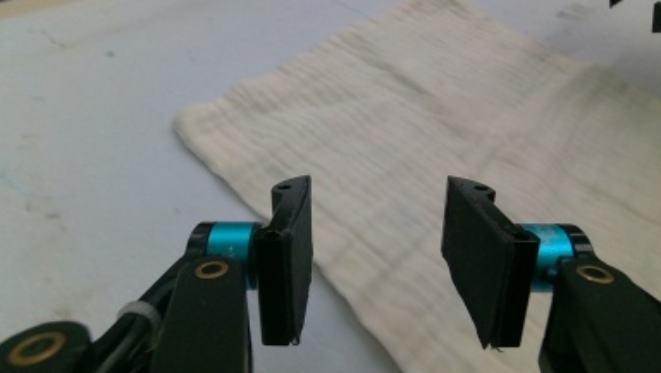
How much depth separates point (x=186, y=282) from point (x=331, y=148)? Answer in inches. ~6.2in.
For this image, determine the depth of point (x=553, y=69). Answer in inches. ~11.7in.
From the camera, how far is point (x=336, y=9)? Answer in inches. ~13.4in.
